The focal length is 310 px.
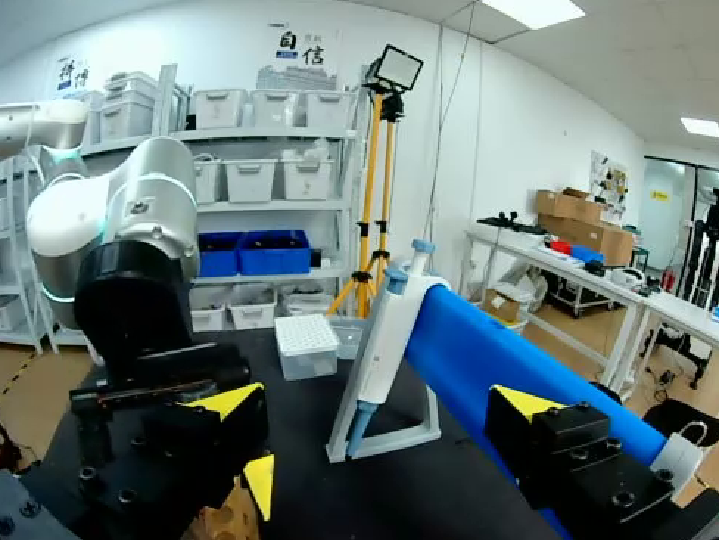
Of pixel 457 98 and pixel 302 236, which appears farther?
pixel 457 98

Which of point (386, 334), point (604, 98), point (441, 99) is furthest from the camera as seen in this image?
point (604, 98)

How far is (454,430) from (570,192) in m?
3.611

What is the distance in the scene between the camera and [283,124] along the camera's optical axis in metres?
1.606

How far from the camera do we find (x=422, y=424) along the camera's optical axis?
40.7 centimetres

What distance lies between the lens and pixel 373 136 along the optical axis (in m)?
1.563

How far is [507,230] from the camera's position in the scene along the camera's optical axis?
203.0 centimetres

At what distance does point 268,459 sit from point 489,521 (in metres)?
0.296

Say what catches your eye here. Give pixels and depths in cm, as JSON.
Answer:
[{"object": "pipette", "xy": [382, 343], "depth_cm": 24.2}]

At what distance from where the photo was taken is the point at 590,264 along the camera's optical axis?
1.412 m

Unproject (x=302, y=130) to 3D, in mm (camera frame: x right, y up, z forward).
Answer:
(-323, 774, 1591)

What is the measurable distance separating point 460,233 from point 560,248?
1.101 metres

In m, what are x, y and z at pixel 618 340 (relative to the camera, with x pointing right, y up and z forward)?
(1.338, -0.356, 1.170)

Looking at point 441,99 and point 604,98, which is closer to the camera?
point 441,99

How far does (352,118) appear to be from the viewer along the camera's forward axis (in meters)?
1.766

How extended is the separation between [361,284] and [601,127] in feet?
13.274

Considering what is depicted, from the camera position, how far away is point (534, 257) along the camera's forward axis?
1702mm

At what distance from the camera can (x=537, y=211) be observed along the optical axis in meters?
2.976
